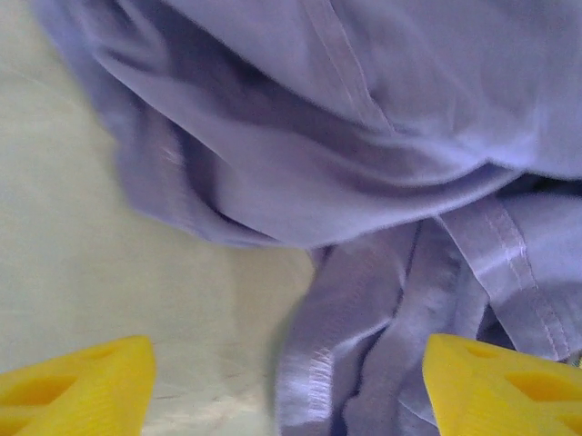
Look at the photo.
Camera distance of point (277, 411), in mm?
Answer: I'd estimate 152 mm.
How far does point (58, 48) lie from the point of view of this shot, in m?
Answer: 0.12 m, roughly.
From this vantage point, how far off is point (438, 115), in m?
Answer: It's roughly 0.11 m from the lens.
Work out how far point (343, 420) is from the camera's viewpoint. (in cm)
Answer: Maybe 16 cm.
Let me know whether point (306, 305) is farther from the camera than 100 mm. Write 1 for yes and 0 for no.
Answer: 1
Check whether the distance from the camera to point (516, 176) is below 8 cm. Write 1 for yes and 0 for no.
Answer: 0
